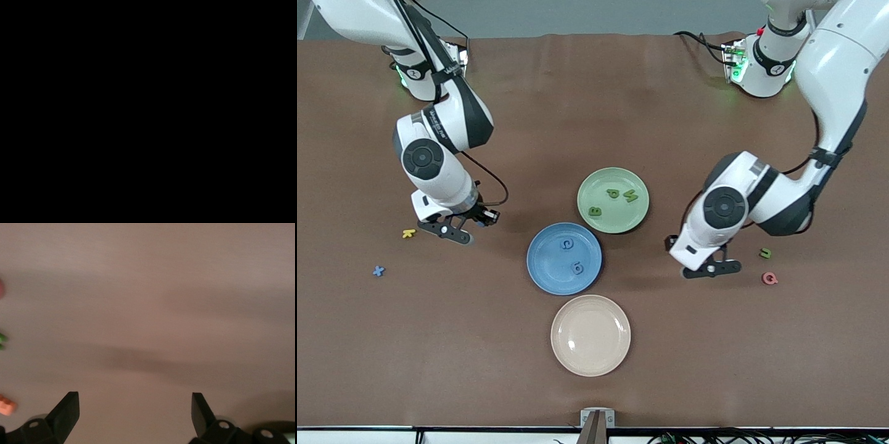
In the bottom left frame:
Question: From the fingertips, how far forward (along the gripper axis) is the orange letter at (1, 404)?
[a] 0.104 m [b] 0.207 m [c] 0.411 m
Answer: [a]

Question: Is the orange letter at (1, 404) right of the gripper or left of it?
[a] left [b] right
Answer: [a]

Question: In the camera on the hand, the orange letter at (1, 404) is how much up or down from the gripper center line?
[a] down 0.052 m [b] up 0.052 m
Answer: [a]

